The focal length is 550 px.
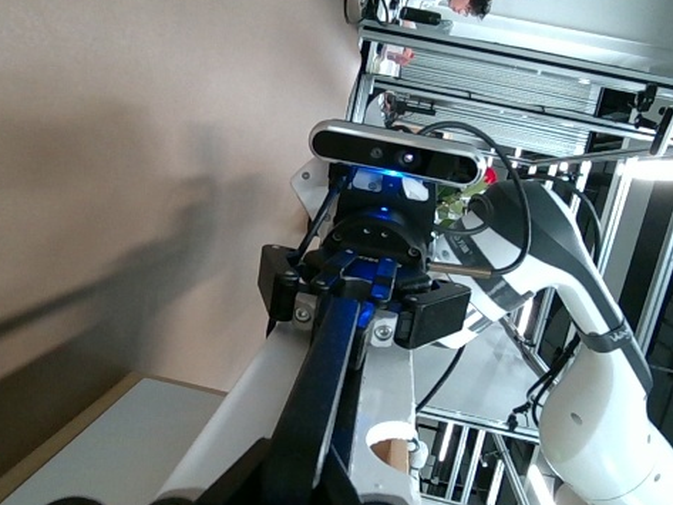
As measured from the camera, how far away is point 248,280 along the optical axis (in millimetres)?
729

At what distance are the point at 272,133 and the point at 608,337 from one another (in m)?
0.442

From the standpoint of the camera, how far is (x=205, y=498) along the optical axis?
0.119 m

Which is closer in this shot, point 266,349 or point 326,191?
point 266,349

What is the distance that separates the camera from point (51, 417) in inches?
12.11

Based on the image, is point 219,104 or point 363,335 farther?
point 219,104

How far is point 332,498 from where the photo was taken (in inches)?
4.68

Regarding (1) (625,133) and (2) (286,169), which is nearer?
(2) (286,169)

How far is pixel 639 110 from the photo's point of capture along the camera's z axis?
1.268 m

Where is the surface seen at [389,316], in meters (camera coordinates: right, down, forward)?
(0.025, 0.031, 0.265)

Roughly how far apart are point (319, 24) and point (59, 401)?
70.5 cm

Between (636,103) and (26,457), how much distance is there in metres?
1.390

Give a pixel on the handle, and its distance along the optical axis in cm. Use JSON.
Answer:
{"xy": [330, 380], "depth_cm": 16.1}

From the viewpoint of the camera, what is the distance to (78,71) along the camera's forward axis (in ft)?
0.872

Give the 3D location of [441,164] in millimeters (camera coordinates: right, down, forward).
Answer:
(58, -48, 304)

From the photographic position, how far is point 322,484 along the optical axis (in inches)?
4.98

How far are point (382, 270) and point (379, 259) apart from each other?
14mm

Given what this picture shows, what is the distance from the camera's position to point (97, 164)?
0.987 feet
